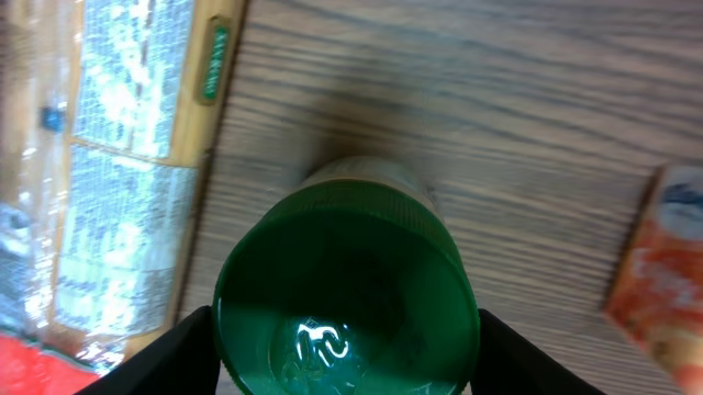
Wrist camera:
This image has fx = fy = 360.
* **claw tip to the small orange box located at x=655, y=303 distance:** 5 inches
